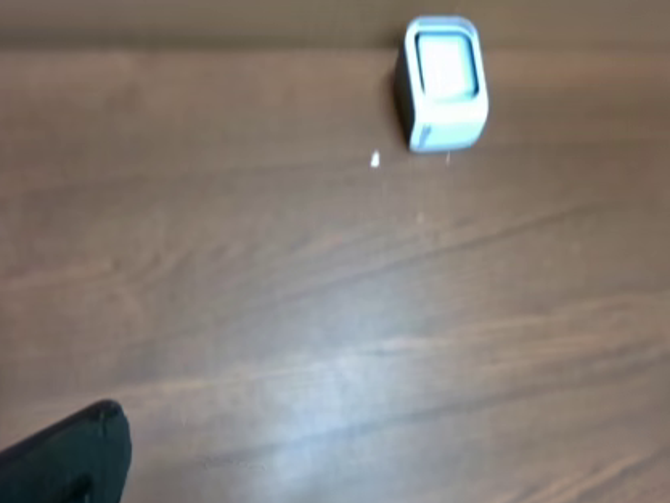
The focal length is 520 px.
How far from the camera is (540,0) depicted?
639 millimetres

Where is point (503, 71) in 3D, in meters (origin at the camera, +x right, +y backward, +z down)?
(0.228, -0.681, -0.244)

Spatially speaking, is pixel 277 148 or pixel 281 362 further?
pixel 277 148

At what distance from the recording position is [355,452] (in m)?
0.478

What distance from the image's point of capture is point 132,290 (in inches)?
20.06

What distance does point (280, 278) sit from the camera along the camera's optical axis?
53.1 centimetres

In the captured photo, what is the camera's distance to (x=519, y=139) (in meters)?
0.641

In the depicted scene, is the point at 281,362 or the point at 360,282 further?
the point at 360,282

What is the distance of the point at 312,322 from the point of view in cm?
51.9

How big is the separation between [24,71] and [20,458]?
62.0 centimetres

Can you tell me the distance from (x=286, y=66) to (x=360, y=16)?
0.356ft

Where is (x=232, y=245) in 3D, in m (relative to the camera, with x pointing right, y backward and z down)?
(-0.101, -0.538, -0.007)

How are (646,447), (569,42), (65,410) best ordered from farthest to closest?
(569,42) > (646,447) > (65,410)

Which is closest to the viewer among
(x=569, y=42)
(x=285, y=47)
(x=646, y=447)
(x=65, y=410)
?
(x=65, y=410)

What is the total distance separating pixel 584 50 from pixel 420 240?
41.9 centimetres

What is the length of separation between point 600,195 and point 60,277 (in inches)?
23.75

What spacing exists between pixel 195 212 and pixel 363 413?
26.0 cm

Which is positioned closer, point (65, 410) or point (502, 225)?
point (65, 410)

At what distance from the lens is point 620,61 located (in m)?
0.723

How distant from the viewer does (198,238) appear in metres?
0.537

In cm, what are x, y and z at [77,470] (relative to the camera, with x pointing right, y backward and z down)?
(-3.9, -8.5, 3.4)

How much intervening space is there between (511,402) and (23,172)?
1.745 ft

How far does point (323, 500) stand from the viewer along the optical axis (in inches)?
18.10
